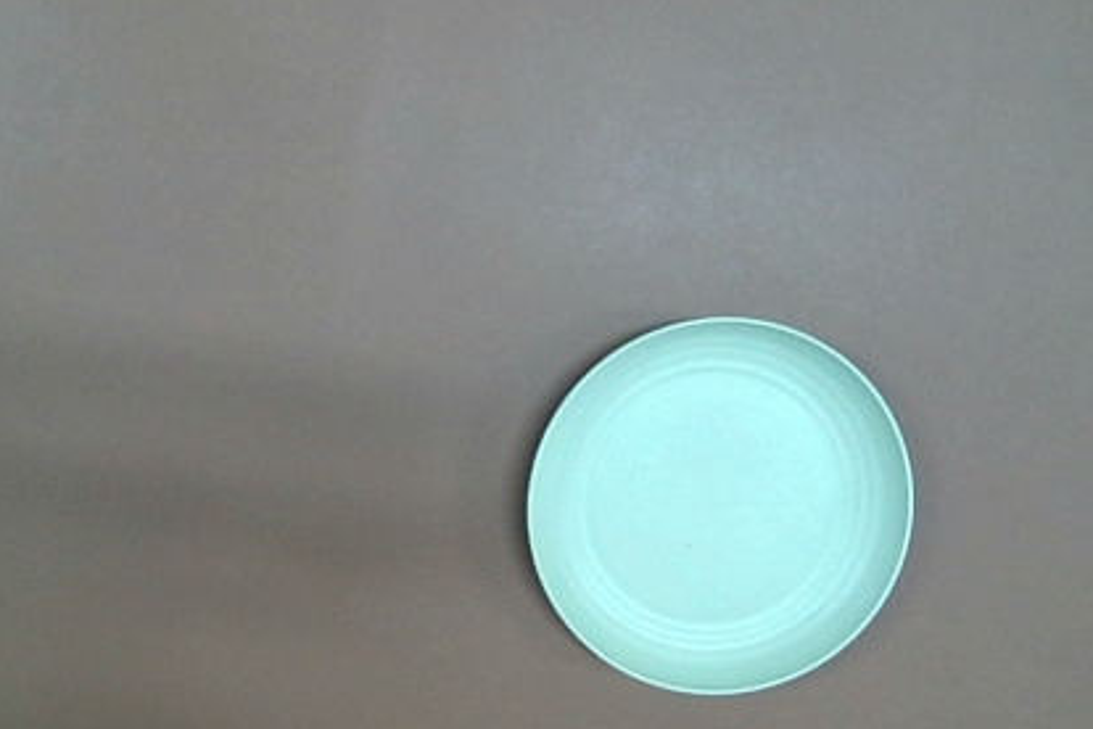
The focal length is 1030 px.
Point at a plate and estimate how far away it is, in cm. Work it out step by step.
Pixel: (722, 476)
Opposite edges: (529, 505), (912, 505)
Size in the image = 912 - 529 = 383 px
Actual size: about 22.4 cm
Depth = focal length * actual size / size in the image = 1030 * 22.4 / 383 = 60.2 cm
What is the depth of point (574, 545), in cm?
60.5
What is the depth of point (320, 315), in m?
0.599
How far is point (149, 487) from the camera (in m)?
0.614
